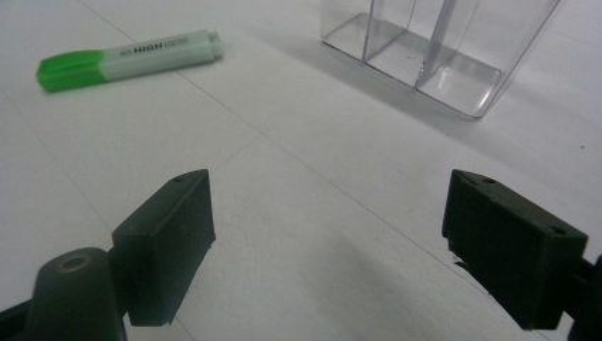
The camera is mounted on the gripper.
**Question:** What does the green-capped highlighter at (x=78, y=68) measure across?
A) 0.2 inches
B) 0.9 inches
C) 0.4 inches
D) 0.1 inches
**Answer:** B

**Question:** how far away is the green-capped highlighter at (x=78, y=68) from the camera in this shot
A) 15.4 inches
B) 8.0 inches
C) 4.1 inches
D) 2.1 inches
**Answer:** B

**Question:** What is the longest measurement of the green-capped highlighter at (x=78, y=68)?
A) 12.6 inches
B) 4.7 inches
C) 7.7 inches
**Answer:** B

